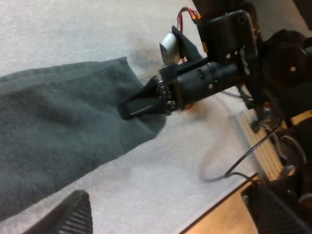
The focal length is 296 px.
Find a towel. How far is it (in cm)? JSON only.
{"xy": [59, 132], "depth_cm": 37.1}
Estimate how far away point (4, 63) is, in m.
0.362
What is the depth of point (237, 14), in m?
0.375
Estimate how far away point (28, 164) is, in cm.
33.2
